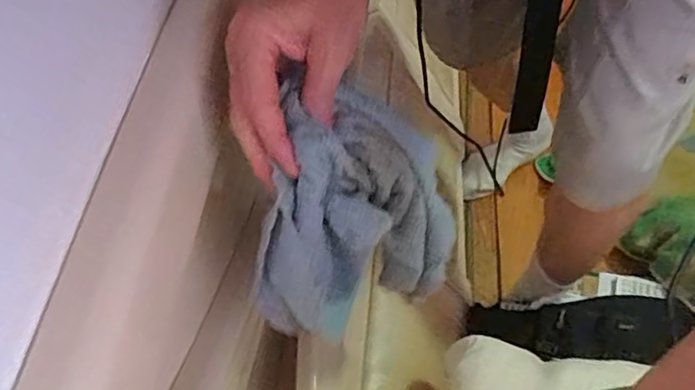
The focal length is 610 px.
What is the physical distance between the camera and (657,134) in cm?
54.2

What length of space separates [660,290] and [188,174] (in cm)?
74.5

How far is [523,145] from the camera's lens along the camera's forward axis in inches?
45.65

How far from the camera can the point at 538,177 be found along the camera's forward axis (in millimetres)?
1180

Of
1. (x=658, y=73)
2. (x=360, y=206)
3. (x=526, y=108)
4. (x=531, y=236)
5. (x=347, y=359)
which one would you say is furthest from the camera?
(x=531, y=236)

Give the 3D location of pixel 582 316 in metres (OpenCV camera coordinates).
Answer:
(0.304, 0.158, 0.790)

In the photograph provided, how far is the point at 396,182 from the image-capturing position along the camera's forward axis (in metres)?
0.387

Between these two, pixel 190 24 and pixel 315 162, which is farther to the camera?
pixel 190 24

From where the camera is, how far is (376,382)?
2.030ft

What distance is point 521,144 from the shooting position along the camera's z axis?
1157 millimetres

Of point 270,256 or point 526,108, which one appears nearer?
point 270,256

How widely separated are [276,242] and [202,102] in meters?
0.098

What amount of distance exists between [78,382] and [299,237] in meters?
0.138

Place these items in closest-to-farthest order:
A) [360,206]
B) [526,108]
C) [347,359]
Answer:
[360,206], [347,359], [526,108]

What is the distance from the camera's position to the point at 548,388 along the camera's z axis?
1.676ft

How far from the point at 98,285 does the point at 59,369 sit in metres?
0.040

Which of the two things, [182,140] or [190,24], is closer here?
[182,140]

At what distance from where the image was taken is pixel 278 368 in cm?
61.0

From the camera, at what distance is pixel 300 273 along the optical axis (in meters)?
0.368

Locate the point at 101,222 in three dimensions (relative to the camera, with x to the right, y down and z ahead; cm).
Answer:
(-12.2, 1.3, 30.4)

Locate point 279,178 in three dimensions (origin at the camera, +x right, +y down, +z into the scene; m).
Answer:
(-0.038, -0.009, 0.348)

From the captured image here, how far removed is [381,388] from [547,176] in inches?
27.55

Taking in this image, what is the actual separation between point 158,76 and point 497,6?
18.67 inches
